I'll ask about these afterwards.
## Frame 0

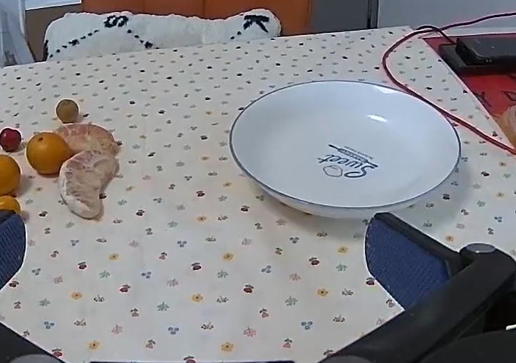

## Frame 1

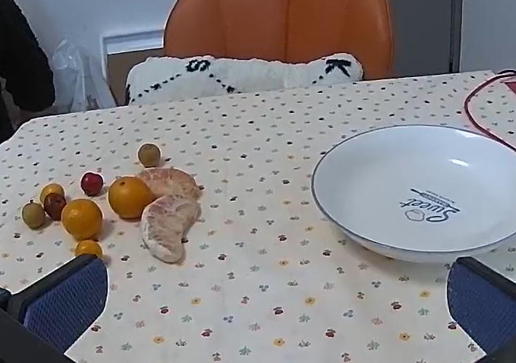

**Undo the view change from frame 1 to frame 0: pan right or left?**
left

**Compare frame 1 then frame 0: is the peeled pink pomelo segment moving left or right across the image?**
left

